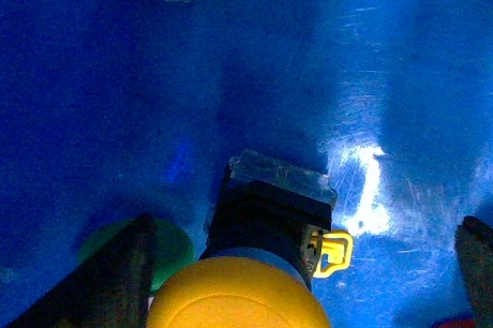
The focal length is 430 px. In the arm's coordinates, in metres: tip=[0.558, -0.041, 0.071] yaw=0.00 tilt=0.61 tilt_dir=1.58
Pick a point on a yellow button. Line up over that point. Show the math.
Yellow button: at (240, 324)
Where the gripper would land: (295, 215)
Gap right in the picture ≈ -0.012 m
Gap up in the picture ≈ -0.016 m
Picture right, in the arm's axes = (cos(yaw), sin(yaw)) = (cos(0.00), sin(0.00)) = (1.000, 0.000)
Picture up, in the arm's axes = (-sin(yaw), cos(yaw)) = (0.000, 1.000)
Move = gap right × picture right + gap up × picture up = -0.012 × (1.000, 0.000) + (-0.016) × (0.000, 1.000) = (-0.012, -0.016) m
New position = tip + move = (0.558, -0.041) + (-0.012, -0.016) = (0.546, -0.057) m
Length of the move = √((-0.012)² + (-0.016)²) = 0.02000 m
Lined up before the move (within 0.02 m)? 0.02000 ≥ 0.02, so no
